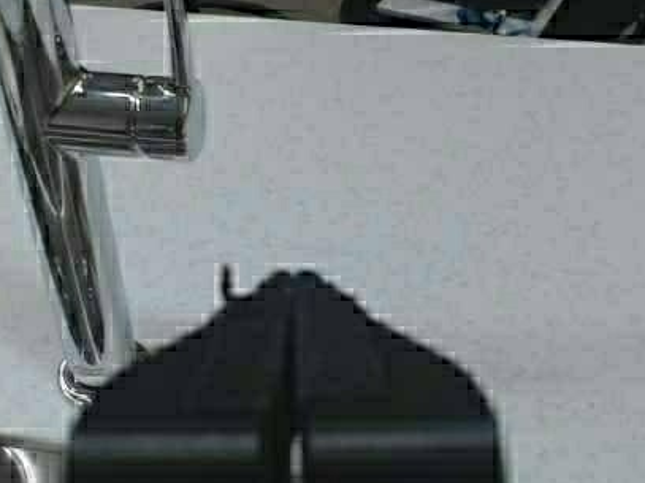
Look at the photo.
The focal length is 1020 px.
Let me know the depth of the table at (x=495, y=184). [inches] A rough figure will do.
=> Around 28 inches
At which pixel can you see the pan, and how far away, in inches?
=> Pan not found
